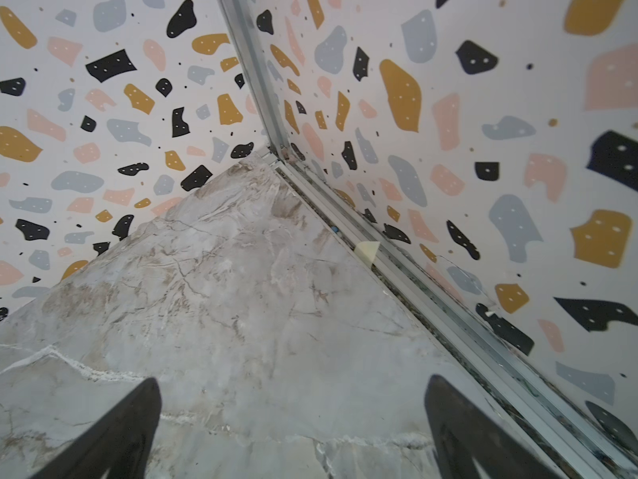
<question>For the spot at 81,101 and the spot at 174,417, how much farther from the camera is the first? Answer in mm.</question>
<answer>About 45 mm</answer>
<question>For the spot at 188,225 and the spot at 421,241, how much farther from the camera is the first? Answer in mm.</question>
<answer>About 86 mm</answer>
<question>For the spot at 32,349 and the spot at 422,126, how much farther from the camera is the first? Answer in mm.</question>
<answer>About 106 mm</answer>
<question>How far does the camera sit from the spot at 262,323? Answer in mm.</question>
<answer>About 314 mm</answer>
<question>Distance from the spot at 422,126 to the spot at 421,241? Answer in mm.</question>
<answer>About 135 mm</answer>
